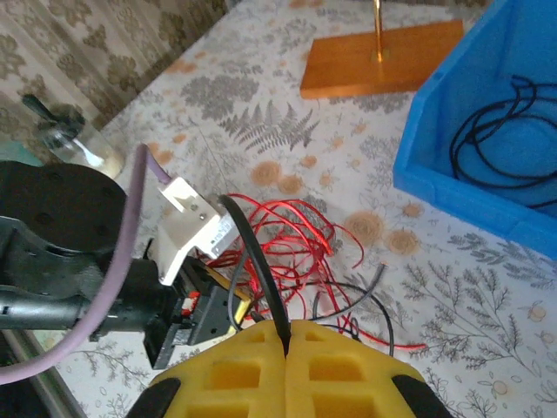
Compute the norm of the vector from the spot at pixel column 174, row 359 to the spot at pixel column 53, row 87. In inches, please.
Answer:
Roughly 20.7 in.
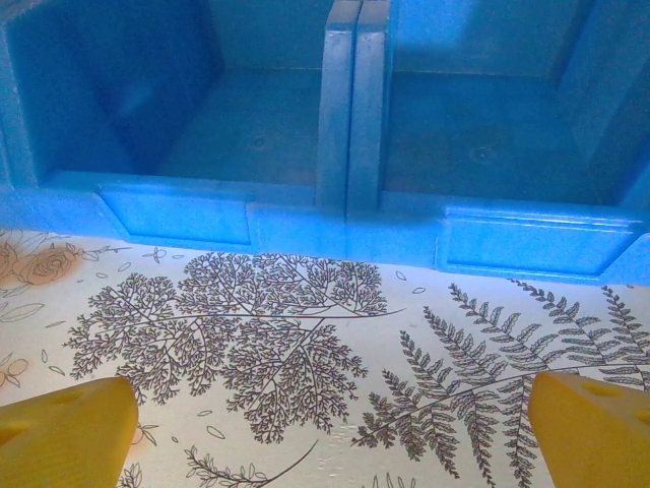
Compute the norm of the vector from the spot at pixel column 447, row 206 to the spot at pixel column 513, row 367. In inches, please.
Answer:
Roughly 3.0 in.
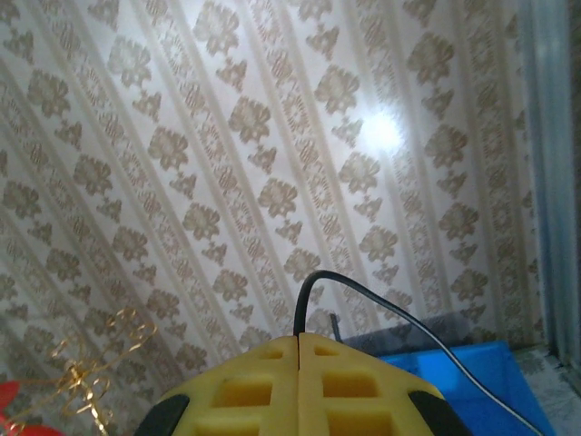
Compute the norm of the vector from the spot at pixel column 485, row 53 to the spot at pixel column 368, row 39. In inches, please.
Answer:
Roughly 6.8 in.
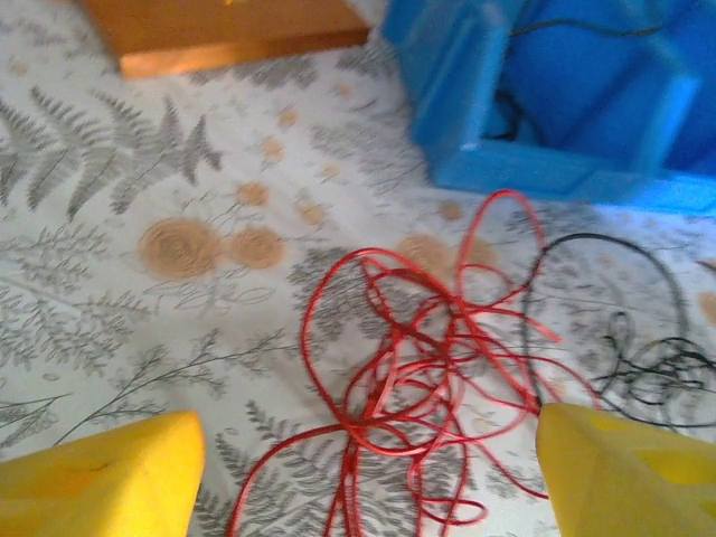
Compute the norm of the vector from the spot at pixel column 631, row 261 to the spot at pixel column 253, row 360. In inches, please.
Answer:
Roughly 12.1 in.
